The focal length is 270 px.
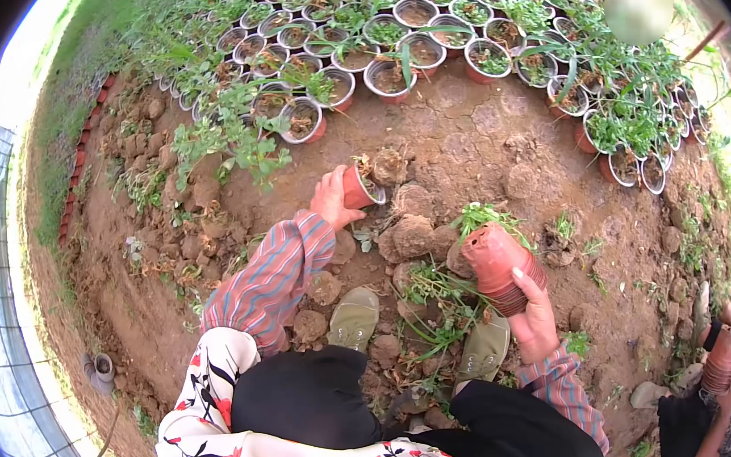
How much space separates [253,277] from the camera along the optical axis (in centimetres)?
33.2

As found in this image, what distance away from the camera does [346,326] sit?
0.522m

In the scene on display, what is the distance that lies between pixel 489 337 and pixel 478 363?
56mm

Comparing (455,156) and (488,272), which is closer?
(488,272)

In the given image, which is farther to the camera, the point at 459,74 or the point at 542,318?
the point at 459,74

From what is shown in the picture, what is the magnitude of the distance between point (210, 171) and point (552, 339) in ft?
2.660

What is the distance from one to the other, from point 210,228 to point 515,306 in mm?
643

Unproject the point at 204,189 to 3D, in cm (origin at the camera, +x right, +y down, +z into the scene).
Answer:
(-38.7, -10.1, 57.6)

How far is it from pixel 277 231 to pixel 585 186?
642mm

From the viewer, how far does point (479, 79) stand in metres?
0.502

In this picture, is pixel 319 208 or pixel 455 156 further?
pixel 455 156

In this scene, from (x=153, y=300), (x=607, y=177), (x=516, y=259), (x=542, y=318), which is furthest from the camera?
(x=153, y=300)

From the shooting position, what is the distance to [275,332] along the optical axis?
1.027ft

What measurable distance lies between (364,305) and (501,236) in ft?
0.999

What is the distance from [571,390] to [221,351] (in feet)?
1.407

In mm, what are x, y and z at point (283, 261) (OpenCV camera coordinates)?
(-116, 45, 372)

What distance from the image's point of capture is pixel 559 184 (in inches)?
19.09

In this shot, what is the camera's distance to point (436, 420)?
465 millimetres

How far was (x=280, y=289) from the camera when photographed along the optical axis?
1.157 ft

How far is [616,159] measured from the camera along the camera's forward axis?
41.8 cm

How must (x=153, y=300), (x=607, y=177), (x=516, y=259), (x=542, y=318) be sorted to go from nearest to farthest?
1. (x=542, y=318)
2. (x=516, y=259)
3. (x=607, y=177)
4. (x=153, y=300)

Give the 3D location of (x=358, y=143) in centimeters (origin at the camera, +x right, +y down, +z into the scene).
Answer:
(-1.5, -18.1, 56.5)

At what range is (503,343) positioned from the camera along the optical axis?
45.5 cm
